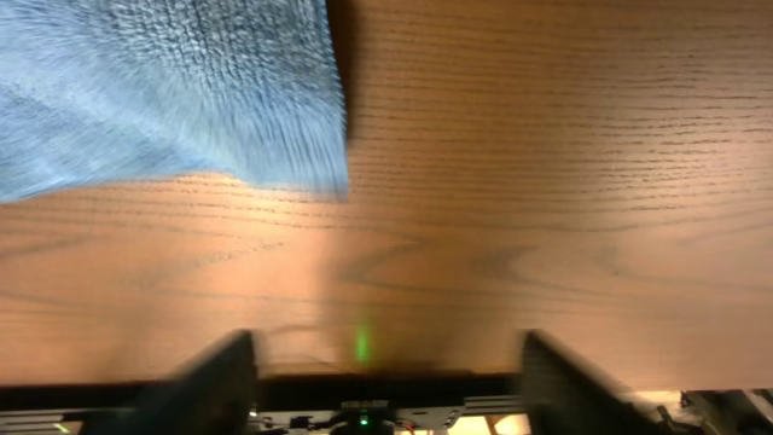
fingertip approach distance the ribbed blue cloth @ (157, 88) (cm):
9.6
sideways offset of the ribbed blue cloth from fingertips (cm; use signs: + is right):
-9.4
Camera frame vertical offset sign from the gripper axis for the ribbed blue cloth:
up
